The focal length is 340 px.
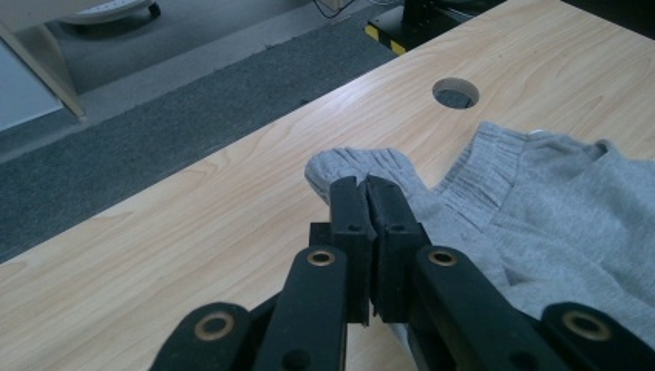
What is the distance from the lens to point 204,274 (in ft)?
0.850

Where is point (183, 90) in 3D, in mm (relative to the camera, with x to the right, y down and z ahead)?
(-557, -364, 1279)

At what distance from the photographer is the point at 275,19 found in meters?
1.521

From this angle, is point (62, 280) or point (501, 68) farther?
point (501, 68)

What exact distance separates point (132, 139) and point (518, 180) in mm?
1215

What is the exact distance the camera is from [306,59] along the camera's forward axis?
1.353m

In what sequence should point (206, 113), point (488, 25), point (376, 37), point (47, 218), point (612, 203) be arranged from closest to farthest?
point (612, 203) < point (488, 25) < point (47, 218) < point (206, 113) < point (376, 37)

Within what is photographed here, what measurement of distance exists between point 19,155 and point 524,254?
149.6cm

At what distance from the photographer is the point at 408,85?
368mm

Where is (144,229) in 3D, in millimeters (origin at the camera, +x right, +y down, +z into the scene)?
(-156, 37, 283)

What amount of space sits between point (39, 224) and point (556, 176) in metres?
1.266

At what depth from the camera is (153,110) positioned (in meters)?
1.225

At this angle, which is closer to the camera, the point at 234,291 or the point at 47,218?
the point at 234,291

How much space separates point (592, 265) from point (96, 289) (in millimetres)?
360

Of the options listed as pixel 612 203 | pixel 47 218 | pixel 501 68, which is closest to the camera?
pixel 612 203

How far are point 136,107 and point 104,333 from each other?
1208mm

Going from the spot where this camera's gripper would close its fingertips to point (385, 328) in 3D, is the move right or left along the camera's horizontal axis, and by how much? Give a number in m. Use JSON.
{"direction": "right", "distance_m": 0.030}

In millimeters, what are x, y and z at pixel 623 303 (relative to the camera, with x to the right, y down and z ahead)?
(188, 75, 212)

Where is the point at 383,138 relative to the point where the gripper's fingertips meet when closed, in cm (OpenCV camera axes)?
(4.5, -5.3, 21.4)

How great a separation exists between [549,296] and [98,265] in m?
0.327

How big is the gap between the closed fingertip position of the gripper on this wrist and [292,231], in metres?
0.170

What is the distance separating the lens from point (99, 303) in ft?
0.818

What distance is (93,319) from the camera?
24.3 centimetres

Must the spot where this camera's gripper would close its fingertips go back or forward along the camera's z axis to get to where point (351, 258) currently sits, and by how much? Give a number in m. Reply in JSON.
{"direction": "back", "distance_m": 0.031}

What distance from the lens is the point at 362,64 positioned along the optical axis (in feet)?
4.355

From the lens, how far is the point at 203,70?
1341mm

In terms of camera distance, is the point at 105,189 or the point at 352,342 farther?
the point at 105,189
